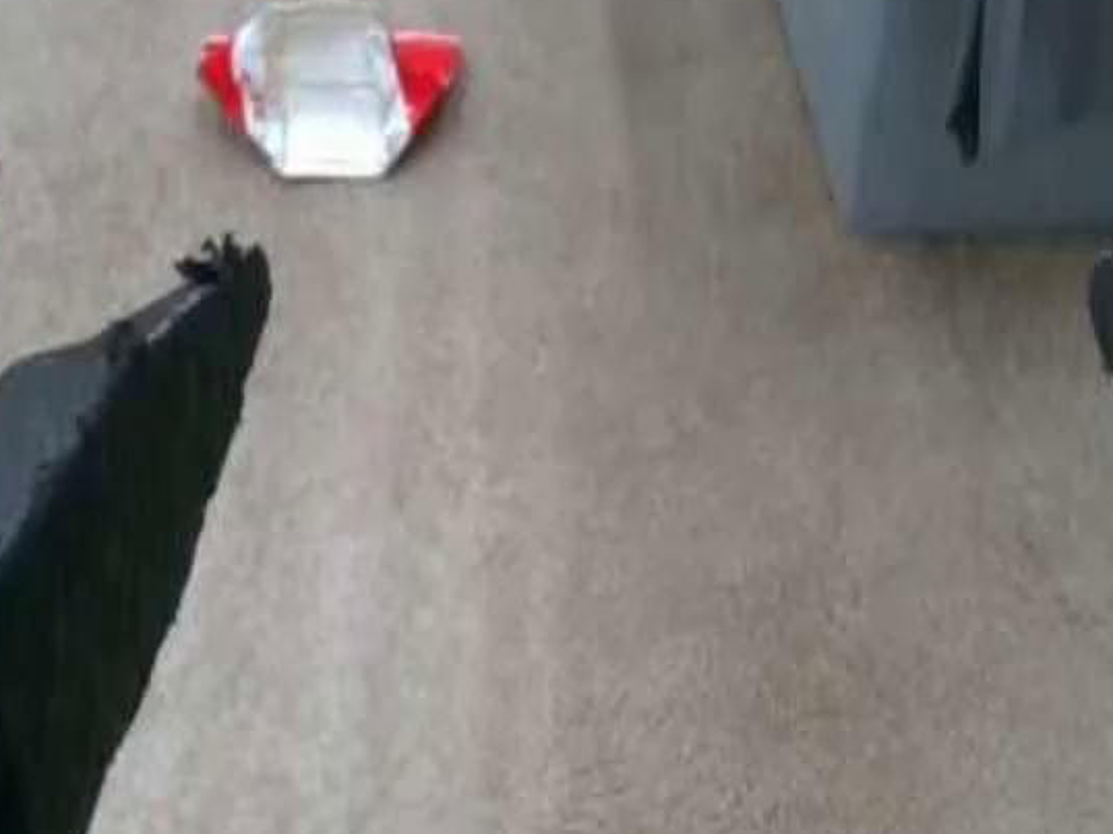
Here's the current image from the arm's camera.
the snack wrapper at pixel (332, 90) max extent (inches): 5.6
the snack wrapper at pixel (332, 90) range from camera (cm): 59.0
